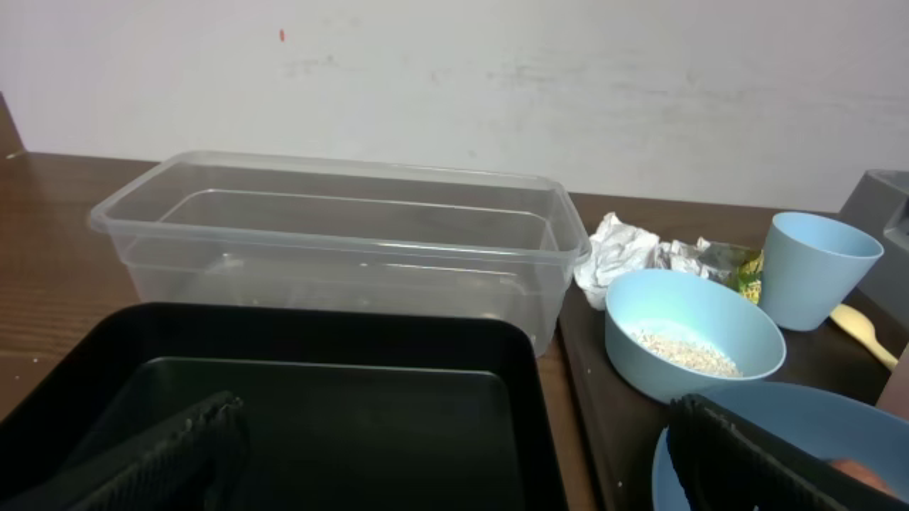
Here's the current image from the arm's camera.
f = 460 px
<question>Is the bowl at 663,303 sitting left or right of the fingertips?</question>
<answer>right</answer>
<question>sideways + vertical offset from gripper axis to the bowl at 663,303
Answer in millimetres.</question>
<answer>right by 167 millimetres, down by 125 millimetres</answer>
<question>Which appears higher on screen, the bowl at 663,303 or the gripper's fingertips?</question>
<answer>the bowl at 663,303</answer>
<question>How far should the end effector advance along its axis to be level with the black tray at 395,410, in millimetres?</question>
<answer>147 millimetres</answer>
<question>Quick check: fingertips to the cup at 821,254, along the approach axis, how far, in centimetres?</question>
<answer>24.1 centimetres</answer>
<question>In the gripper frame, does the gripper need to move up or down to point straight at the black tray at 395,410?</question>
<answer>down</answer>
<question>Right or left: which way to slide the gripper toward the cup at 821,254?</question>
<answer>right</answer>
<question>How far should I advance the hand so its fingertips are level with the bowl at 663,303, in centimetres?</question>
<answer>24.7 centimetres</answer>
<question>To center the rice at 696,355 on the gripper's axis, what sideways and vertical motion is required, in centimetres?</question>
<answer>right by 17.8 centimetres, down by 14.5 centimetres</answer>
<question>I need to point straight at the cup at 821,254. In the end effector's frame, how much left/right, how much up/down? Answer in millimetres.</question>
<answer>right by 276 millimetres, down by 79 millimetres</answer>
